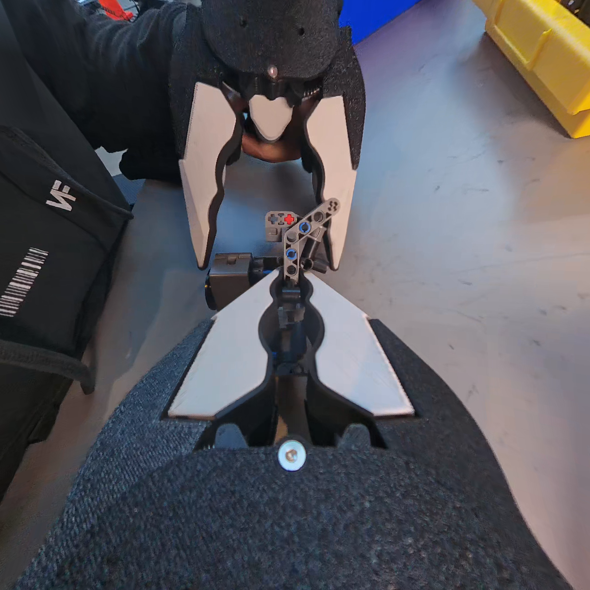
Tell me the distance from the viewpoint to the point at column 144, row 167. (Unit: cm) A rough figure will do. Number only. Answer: 29
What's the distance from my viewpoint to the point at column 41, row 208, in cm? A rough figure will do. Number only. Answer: 18
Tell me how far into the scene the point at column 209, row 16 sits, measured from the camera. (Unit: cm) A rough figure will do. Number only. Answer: 13
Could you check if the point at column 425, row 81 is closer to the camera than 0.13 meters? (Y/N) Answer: N
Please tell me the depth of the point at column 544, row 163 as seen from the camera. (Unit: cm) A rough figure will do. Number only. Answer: 18
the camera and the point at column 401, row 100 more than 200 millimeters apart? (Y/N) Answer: Y
